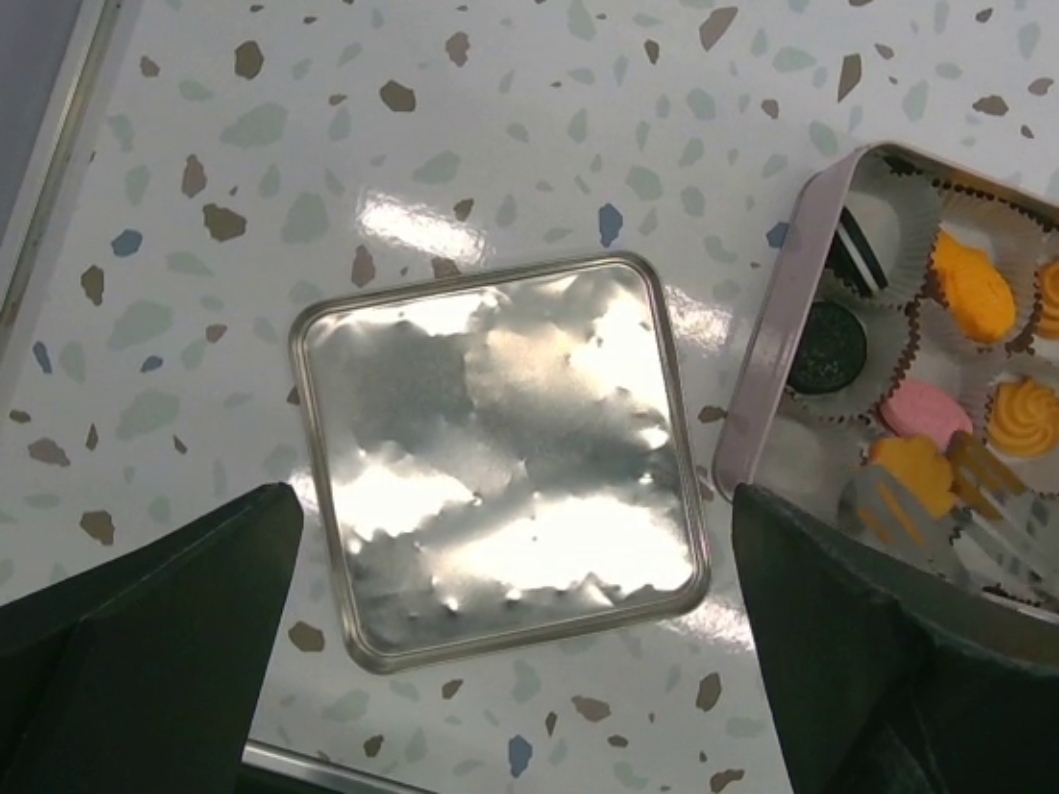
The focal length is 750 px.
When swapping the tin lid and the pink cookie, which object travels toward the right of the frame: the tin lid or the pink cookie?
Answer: The tin lid.
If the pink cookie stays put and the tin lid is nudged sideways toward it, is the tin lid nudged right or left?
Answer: Right.
